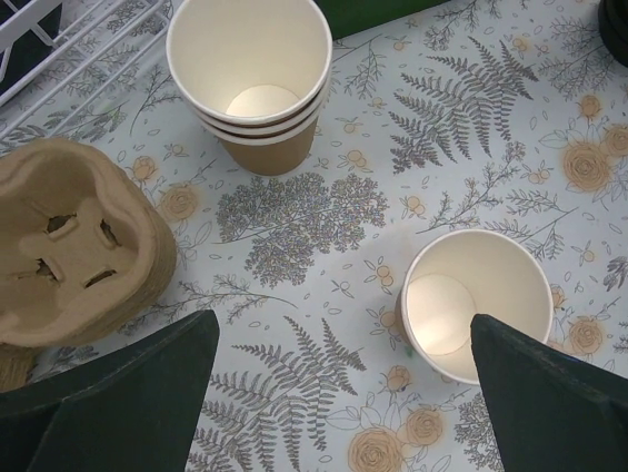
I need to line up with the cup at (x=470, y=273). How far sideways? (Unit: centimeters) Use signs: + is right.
8.9
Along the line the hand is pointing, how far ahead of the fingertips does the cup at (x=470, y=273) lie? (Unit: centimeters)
11.6
